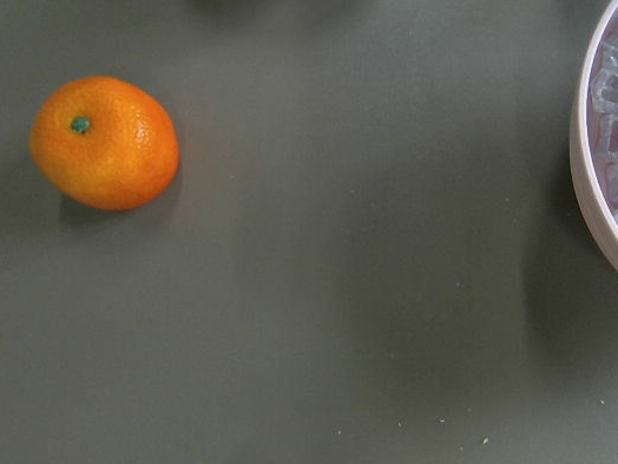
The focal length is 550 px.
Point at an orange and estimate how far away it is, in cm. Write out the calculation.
Position in the image: (103, 141)
Endpoints: (78, 200), (135, 86)
Apparent size = √((135 − 78)² + (200 − 86)²) = 127 px
Real size ≈ 6.8 cm
Depth = focal length × real size / apparent size = 550 × 6.8 / 127 = 29.4 cm
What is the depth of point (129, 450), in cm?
30.1
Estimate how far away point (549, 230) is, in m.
0.31
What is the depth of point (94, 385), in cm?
30.9
